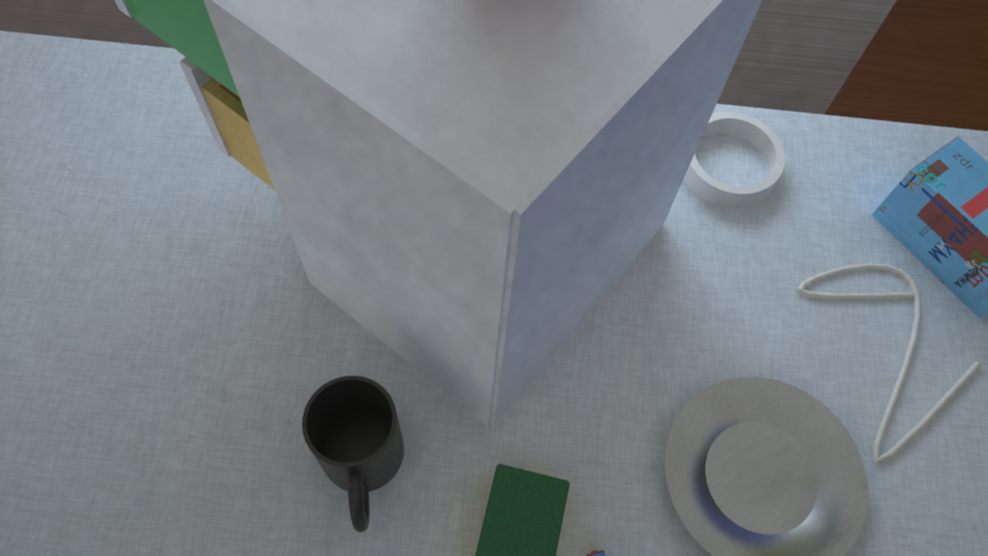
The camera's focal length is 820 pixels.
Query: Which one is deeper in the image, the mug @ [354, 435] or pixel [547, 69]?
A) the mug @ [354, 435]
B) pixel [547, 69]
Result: A
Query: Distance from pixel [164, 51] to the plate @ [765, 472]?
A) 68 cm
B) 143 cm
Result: A
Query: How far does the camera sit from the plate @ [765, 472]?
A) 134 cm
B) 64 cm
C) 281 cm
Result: B
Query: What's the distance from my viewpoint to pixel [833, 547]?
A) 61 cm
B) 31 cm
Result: A
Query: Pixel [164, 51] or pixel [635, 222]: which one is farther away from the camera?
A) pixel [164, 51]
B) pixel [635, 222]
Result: A
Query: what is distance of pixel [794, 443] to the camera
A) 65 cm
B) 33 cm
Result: A
